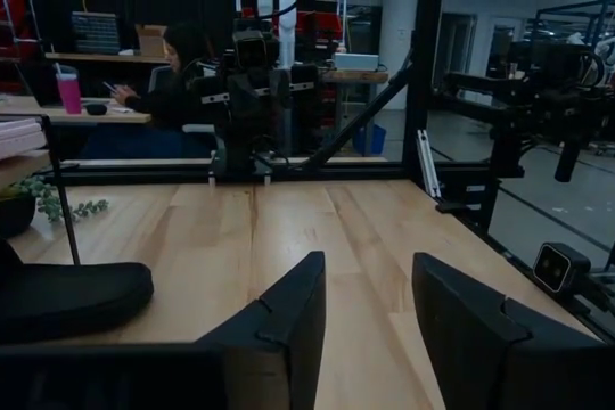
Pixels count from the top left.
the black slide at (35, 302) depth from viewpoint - 13.3 inches.
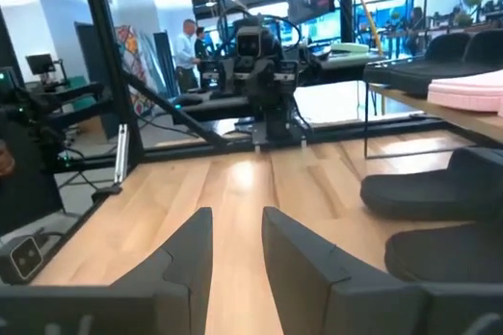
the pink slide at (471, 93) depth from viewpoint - 11.6 inches.
